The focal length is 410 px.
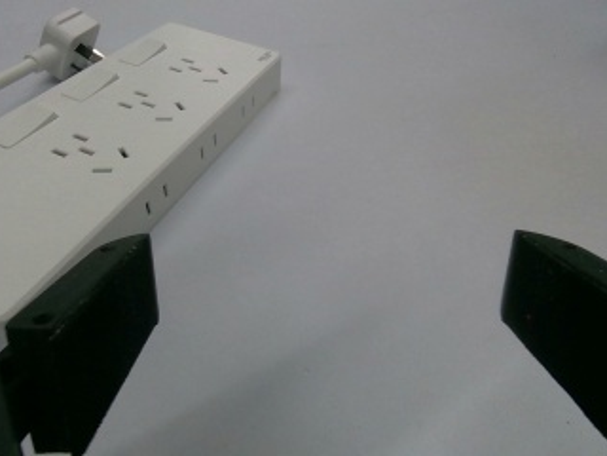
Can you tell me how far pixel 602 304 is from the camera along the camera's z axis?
0.073m

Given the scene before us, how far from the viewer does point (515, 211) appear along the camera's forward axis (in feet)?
0.713

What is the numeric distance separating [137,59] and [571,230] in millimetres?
251

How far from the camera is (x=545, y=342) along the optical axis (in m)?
0.086

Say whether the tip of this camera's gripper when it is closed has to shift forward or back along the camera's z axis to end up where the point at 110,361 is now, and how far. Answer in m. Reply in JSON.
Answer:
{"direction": "back", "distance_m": 0.038}

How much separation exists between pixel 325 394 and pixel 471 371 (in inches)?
2.18

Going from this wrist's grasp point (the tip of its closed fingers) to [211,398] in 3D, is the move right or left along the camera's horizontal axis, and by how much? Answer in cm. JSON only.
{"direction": "left", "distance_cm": 3.5}

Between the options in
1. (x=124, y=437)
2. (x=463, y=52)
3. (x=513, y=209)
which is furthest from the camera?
(x=463, y=52)

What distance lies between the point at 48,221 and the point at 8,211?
16 mm

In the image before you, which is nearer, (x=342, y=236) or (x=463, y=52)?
(x=342, y=236)

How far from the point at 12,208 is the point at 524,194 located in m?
0.243

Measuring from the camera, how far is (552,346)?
0.276 ft

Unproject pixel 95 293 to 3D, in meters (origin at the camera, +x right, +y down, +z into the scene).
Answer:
(-0.037, 0.012, 0.070)

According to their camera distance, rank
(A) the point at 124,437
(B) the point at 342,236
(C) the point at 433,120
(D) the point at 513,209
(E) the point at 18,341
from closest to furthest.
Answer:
(E) the point at 18,341 → (A) the point at 124,437 → (B) the point at 342,236 → (D) the point at 513,209 → (C) the point at 433,120

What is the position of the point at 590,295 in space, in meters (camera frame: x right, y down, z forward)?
(0.051, 0.012, 0.075)

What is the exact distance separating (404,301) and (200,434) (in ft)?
0.303

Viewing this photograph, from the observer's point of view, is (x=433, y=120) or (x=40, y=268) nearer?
(x=40, y=268)

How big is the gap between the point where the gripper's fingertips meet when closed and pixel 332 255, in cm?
7.0

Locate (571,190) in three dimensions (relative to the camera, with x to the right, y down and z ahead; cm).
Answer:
(15.0, -2.1, 23.6)

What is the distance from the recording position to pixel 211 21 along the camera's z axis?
1.110ft

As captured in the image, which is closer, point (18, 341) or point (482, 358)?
point (18, 341)

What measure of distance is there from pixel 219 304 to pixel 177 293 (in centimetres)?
1.7

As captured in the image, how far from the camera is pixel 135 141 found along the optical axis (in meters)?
0.182

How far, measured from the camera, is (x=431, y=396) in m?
0.144

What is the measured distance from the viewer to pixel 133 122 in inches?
7.53

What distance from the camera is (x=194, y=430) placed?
0.127m

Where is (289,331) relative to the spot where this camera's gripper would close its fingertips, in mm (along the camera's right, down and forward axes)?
(-10, 32, 42)
